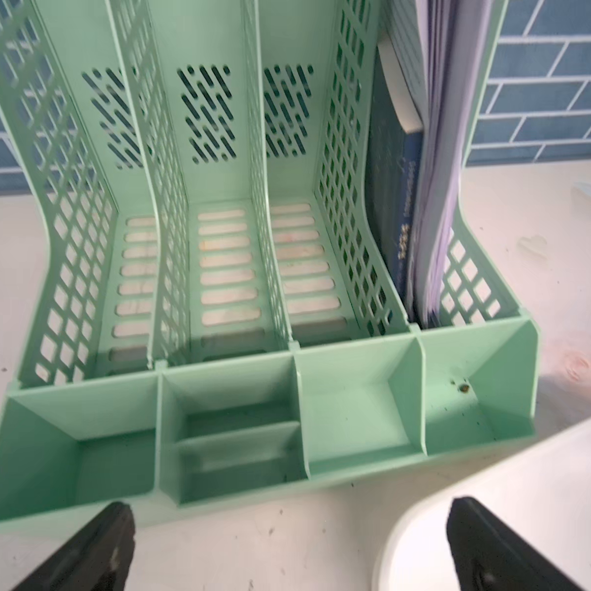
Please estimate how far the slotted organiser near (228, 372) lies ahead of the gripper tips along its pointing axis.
About 4.0 in.
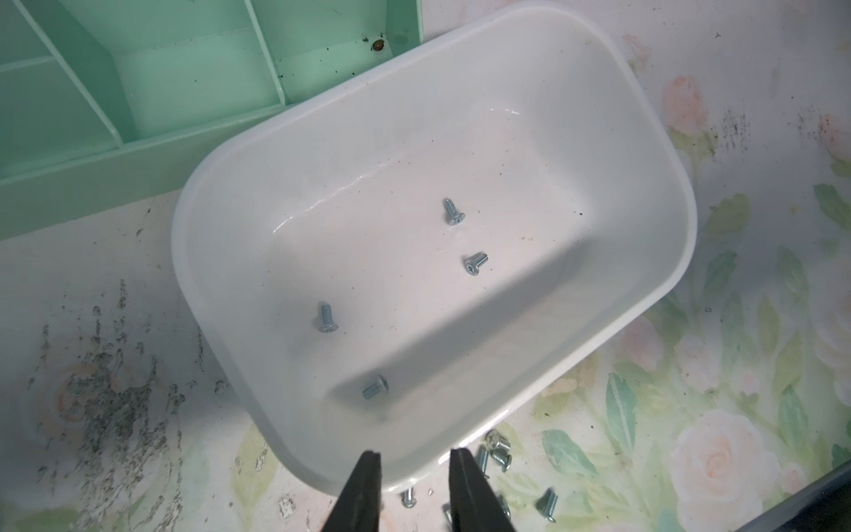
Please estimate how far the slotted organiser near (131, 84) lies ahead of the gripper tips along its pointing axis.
About 5.1 in.
